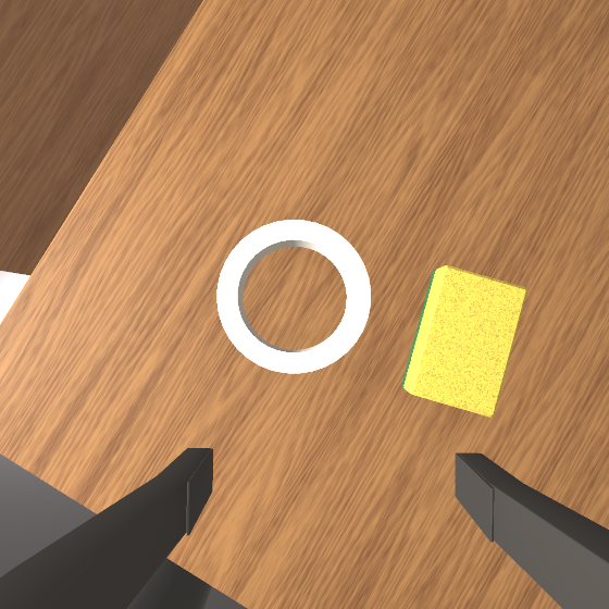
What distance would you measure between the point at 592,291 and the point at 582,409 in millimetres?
85

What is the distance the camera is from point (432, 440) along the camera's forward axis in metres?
0.283

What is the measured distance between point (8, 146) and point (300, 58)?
54.2 cm

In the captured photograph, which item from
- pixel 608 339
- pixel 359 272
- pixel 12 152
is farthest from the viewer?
pixel 12 152

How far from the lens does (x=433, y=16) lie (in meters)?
0.296

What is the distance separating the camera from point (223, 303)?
264 millimetres

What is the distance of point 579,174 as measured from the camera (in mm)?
290

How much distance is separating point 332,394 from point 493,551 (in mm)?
159

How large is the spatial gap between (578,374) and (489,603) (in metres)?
0.174

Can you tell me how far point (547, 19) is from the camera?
0.969 feet

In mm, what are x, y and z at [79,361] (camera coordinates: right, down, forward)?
(-164, 42, 287)

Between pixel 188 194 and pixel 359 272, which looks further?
pixel 188 194

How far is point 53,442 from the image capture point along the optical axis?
11.20 inches

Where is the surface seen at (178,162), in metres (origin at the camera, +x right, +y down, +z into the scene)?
(-0.094, -0.106, 0.293)

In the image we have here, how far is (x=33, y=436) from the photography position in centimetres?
28.5

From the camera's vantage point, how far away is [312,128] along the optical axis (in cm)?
29.3

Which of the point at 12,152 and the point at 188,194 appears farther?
the point at 12,152
